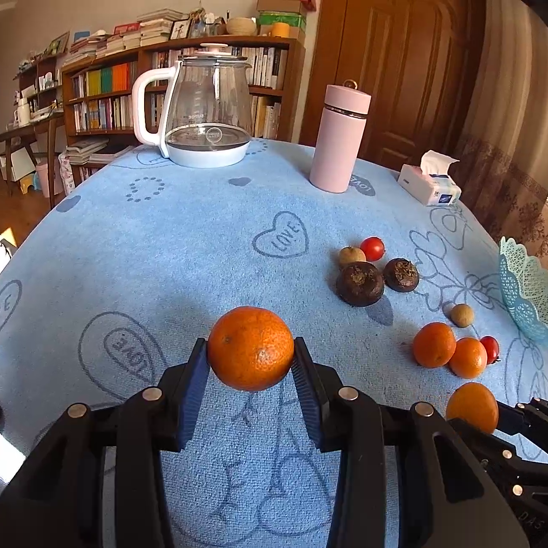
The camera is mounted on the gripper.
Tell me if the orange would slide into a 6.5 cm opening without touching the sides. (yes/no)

yes

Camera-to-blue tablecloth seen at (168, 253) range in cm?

23.2

